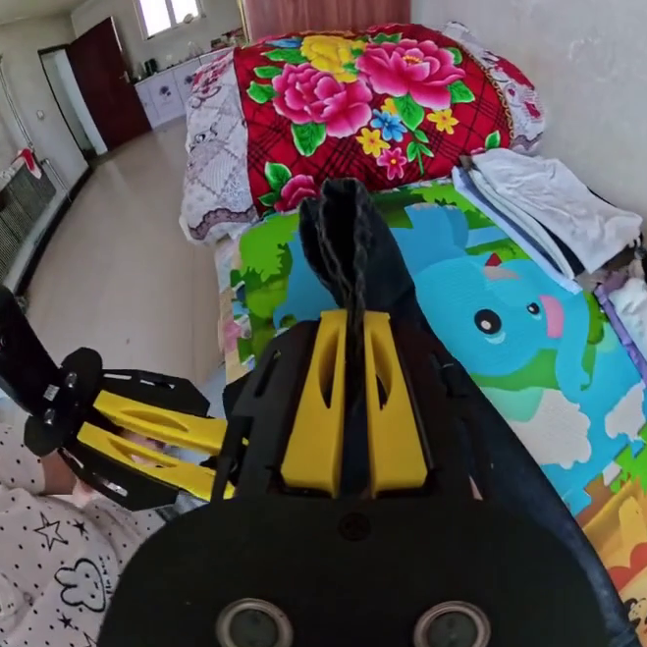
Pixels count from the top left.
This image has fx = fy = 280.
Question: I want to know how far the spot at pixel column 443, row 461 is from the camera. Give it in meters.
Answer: 0.06 meters

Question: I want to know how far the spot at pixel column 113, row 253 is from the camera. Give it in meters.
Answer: 2.09 meters

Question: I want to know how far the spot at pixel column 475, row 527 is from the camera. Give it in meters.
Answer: 0.04 meters

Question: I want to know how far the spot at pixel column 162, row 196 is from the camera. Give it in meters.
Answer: 2.44 meters

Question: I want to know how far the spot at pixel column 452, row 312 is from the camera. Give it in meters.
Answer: 0.50 meters

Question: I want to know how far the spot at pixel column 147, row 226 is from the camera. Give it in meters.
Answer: 2.19 meters

